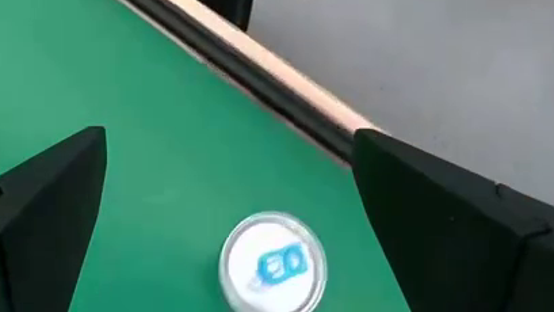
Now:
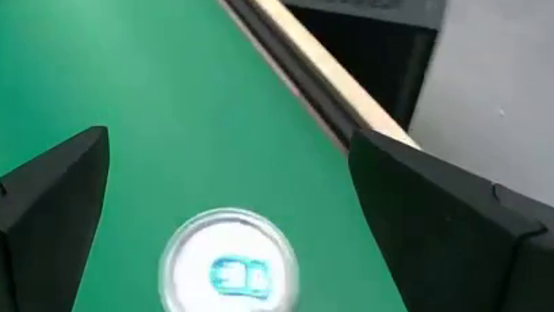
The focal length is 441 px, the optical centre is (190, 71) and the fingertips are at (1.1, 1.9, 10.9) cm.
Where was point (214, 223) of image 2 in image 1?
[255, 224]
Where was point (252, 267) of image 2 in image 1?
[292, 253]
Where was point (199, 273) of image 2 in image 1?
[254, 271]
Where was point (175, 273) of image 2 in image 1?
[229, 268]
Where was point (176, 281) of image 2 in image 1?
[231, 276]
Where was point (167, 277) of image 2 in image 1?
[223, 273]
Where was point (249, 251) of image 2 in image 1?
[284, 241]
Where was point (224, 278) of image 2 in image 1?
[274, 268]
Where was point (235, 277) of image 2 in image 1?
[282, 264]
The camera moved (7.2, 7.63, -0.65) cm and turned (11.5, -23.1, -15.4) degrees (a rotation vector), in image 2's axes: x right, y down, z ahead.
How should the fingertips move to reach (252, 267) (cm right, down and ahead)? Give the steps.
In image 1: (292, 253)
Lens distortion: small
With the camera's turn undone = (292, 253) rotated by (-11.5, 23.1, 15.4) degrees = (450, 474)
Disparity in y = 474 - 267 = 207 px
Pixels from centre = 474 - 71 = 403 px
Depth = (focal length · move down - pixels from centre · move ahead) / disparity = (441 · 7.63 - 403 · (-0.65)) / 207 = (3364.83 - (-261.95)) / 207 = 3626.78 / 207 = 17.5 cm
Right of the camera = (x - centre x) · depth / focal length = (252 - 190) · 17.5 / 441 = 2.5 cm
Down from the camera = (y - centre y) · depth / focal length = (267 - 71) · 17.5 / 441 = 7.8 cm
From the fingertips = (right, down, depth) - fingertips = (2.5, 7.8, 17.5) - (1.1, 1.9, 10.9) = (1.4, 5.9, 6.6) cm
Is that point where the fingertips would close? no
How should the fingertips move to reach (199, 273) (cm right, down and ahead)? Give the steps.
In image 1: (254, 271)
Lens distortion: small
With the camera's turn undone = (254, 271) rotated by (-11.5, 23.1, 15.4) degrees = (390, 470)
Disparity in y = 470 - 273 = 197 px
Pixels from centre = 470 - 71 = 399 px
Depth = (focal length · move down - pixels from centre · move ahead) / disparity = (441 · 7.63 - 399 · (-0.65)) / 197 = (3364.83 - (-259.35)) / 197 = 3624.18 / 197 = 18.4 cm
Right of the camera = (x - centre x) · depth / focal length = (199 - 190) · 18.4 / 441 = 0.4 cm
Down from the camera = (y - centre y) · depth / focal length = (273 - 71) · 18.4 / 441 = 8.4 cm
From the fingertips = (right, down, depth) - fingertips = (0.4, 8.4, 18.4) - (1.1, 1.9, 10.9) = (-0.7, 6.5, 7.5) cm
Is that point where the fingertips would close? no
